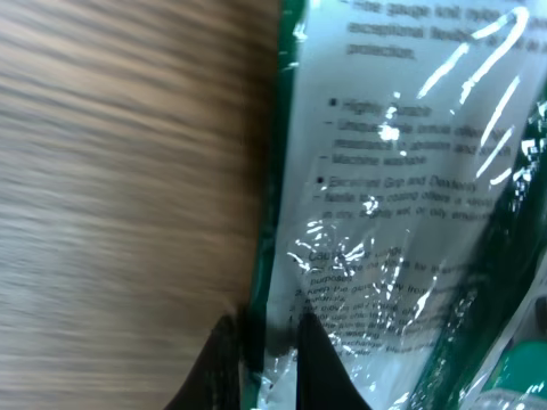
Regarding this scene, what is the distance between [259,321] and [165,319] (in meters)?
0.023

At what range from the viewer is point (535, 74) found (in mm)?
75

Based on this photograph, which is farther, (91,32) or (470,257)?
(470,257)

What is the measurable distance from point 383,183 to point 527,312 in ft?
0.202

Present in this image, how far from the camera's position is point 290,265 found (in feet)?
0.279

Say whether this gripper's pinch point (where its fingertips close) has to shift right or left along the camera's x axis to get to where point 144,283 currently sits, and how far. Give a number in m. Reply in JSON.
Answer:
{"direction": "left", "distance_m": 0.031}

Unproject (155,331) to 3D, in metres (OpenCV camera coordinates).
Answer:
(-0.030, 0.032, 0.094)

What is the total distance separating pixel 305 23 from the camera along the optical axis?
65 millimetres

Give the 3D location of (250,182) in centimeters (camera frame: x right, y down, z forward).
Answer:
(-0.5, -0.5, 8.2)

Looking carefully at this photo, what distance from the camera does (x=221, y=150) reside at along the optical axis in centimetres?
7.8

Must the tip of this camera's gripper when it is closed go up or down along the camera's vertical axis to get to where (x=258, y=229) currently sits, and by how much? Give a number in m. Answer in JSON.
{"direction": "up", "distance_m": 0.028}

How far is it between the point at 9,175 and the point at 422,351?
0.109 meters

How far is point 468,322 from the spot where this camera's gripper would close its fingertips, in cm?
5.5

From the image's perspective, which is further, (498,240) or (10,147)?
(498,240)

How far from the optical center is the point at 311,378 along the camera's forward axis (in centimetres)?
6.2

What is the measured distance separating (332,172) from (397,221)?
0.021m

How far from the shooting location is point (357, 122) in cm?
7.5

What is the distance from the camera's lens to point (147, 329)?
3.67 inches

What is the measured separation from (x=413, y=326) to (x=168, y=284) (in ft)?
0.213

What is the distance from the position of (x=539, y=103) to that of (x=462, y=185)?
2.3 cm

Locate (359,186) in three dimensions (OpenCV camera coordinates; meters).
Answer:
(0.019, -0.004, 0.080)

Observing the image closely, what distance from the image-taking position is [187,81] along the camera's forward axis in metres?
0.071

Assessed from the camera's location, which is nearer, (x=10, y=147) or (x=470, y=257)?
(x=10, y=147)

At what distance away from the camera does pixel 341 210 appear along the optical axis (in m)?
0.081

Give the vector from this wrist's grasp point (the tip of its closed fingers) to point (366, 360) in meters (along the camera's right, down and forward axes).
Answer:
(0.025, 0.009, 0.006)
